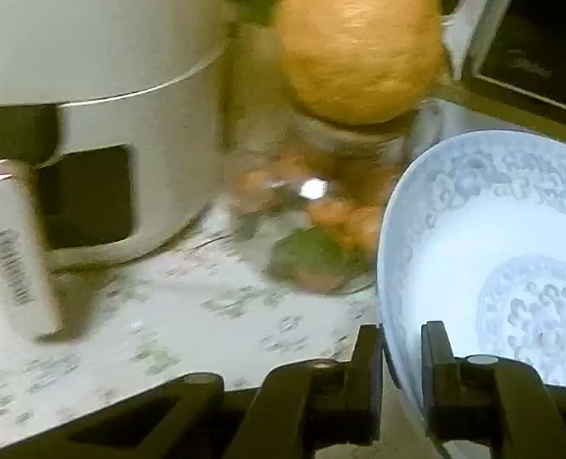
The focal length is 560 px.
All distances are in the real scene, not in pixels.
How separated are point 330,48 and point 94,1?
0.119 m

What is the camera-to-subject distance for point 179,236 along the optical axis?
0.405 meters

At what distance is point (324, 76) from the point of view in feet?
0.908

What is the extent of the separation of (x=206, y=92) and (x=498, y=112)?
0.947 ft

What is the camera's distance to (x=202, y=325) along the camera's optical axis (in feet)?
1.173

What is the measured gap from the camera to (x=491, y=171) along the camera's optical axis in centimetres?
21.1

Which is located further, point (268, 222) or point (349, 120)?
point (268, 222)

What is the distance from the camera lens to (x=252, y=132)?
0.384 metres

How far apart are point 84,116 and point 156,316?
139mm

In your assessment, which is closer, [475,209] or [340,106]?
[475,209]

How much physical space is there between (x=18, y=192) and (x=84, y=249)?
0.402 ft

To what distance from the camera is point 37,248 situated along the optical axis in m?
0.258

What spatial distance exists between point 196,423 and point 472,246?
143 mm

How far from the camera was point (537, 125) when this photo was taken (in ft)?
1.569

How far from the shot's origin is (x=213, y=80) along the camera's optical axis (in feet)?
1.094

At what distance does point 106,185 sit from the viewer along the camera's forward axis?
0.318m

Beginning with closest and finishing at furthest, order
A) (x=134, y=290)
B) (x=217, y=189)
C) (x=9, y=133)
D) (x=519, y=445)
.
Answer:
(x=519, y=445), (x=9, y=133), (x=134, y=290), (x=217, y=189)

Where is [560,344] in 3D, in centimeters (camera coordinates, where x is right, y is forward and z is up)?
(9.8, 17.9, -4.3)

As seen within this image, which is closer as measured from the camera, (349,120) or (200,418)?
(200,418)

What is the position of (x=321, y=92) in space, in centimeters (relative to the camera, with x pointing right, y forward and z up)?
(1.9, 28.7, 7.2)

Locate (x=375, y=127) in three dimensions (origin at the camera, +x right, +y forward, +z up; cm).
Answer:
(5.3, 31.8, 5.9)

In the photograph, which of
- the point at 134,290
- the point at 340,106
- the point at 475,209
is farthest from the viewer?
the point at 134,290

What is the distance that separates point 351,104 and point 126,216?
0.513 ft
